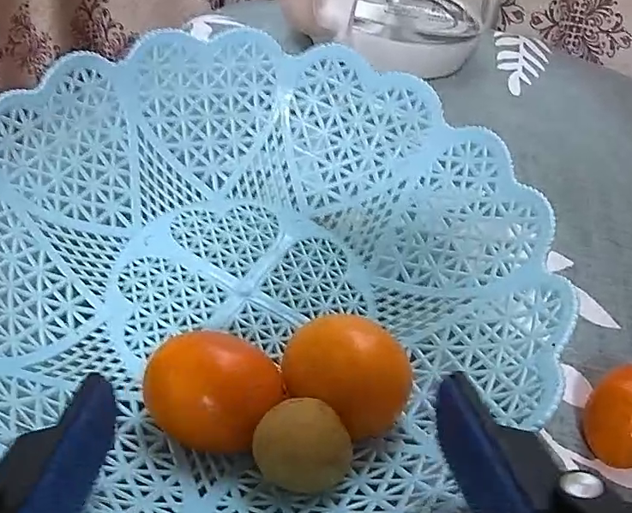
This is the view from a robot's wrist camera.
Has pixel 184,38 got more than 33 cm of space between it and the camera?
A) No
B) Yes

A

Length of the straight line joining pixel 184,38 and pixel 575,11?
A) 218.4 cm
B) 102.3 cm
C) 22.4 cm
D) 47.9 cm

D

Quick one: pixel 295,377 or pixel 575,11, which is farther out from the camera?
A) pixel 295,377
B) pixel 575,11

B

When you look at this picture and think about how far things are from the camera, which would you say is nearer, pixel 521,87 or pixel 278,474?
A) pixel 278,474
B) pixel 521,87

A

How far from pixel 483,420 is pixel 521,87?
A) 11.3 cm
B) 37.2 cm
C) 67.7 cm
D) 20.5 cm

B

